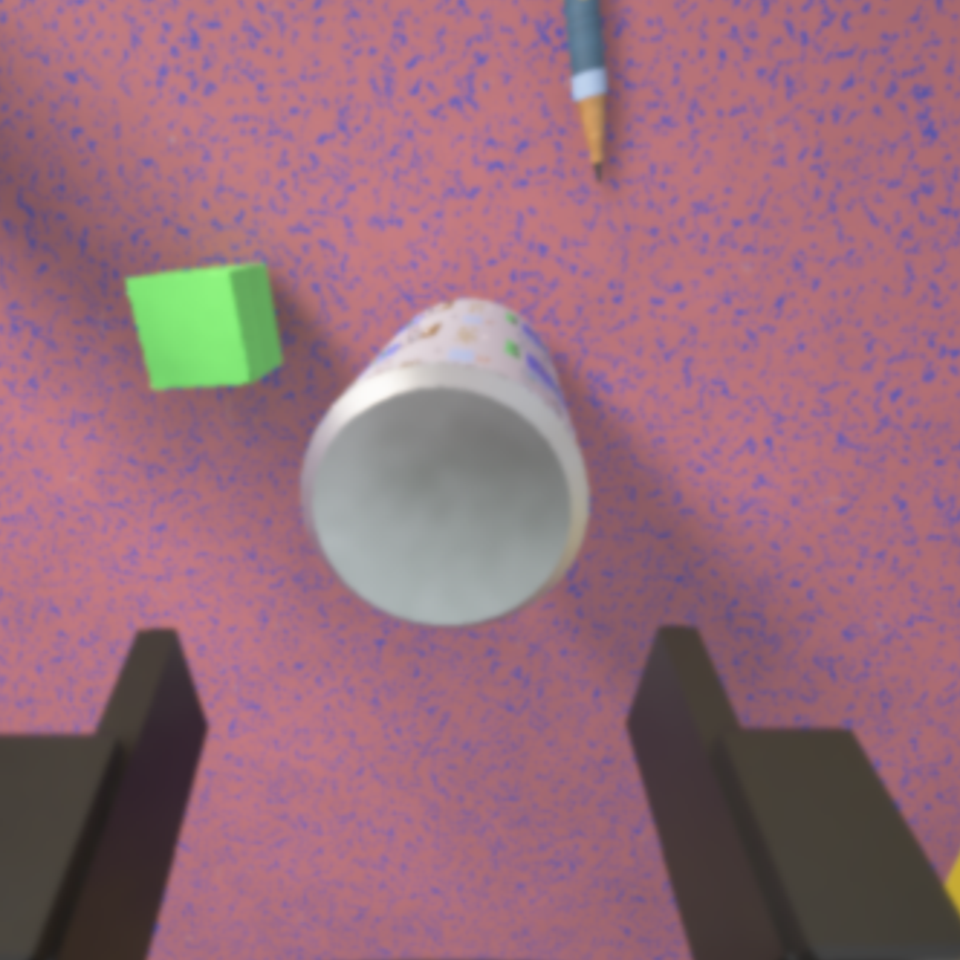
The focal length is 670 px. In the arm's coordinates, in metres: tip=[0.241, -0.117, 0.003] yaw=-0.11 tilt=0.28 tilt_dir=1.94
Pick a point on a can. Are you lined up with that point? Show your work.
Can: at (449, 472)
Going straight down, the gripper lands at: (446, 528)
Gap right in the picture ~ 0.001 m
Gap up in the picture ~ 0.013 m
Picture right, in the arm's axes = (cos(yaw), sin(yaw)) = (cos(-0.11), sin(-0.11)) = (0.994, -0.110)
Picture up, in the arm's axes = (-sin(yaw), cos(yaw)) = (0.110, 0.994)
Move = gap right * picture right + gap up * picture up = 0.001 * (0.994, -0.110) + 0.013 * (0.110, 0.994) = (0.002, 0.013) m
New position = tip + move = (0.241, -0.117) + (0.002, 0.013) = (0.243, -0.104) m
Length of the move = sqrt(0.002**2 + 0.013**2) = 0.013 m
Lined up (within 0.02 m)? 0.013 < 0.02, so yes
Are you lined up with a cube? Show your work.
Cube: at (206, 325)
Going straight down, the gripper lands at: (446, 528)
Gap right in the picture ~ -0.088 m
Gap up in the picture ~ 0.031 m
Picture right, in the arm's axes = (cos(yaw), sin(yaw)) = (cos(-0.11), sin(-0.11)) = (0.994, -0.110)
Picture up, in the arm's axes = (-sin(yaw), cos(yaw)) = (0.110, 0.994)
Move = gap right * picture right + gap up * picture up = -0.088 * (0.994, -0.110) + 0.031 * (0.110, 0.994) = (-0.084, 0.040) m
New position = tip + move = (0.241, -0.117) + (-0.084, 0.040) = (0.157, -0.077) m
Length of the move = sqrt((-0.084)**2 + 0.040**2) = 0.093 m
Lined up (within 0.02 m)? 0.093 >= 0.02, so no
